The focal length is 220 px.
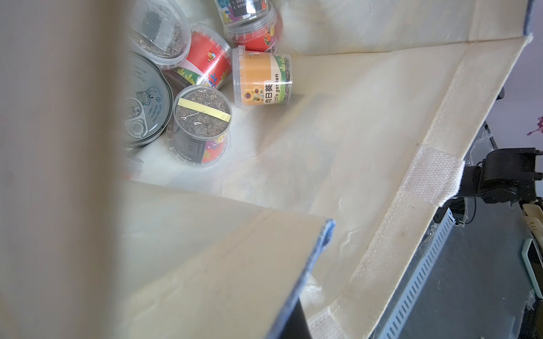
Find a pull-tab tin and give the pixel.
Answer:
(144,108)

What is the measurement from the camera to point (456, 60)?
0.169m

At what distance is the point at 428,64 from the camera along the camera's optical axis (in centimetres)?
18.4

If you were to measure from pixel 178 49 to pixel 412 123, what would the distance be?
0.722ft

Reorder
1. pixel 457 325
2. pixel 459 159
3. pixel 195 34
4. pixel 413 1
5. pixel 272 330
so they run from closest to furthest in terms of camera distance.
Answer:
pixel 272 330 < pixel 459 159 < pixel 413 1 < pixel 195 34 < pixel 457 325

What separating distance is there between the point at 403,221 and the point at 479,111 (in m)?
0.088

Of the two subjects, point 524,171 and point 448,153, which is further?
point 524,171

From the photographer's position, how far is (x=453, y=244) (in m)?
0.503

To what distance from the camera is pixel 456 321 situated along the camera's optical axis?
481mm

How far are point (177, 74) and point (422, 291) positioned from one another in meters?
0.552

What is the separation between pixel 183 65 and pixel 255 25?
9.2 centimetres

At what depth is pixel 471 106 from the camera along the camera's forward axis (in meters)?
0.153

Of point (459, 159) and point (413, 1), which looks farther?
point (413, 1)

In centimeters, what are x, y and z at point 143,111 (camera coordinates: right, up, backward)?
(-11.1, 4.7, -18.3)

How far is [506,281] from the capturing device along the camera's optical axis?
595 millimetres

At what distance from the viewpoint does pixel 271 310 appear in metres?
0.068

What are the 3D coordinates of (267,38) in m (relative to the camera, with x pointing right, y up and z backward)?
(-0.005, 0.148, -0.255)

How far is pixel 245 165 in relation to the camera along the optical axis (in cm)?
26.7
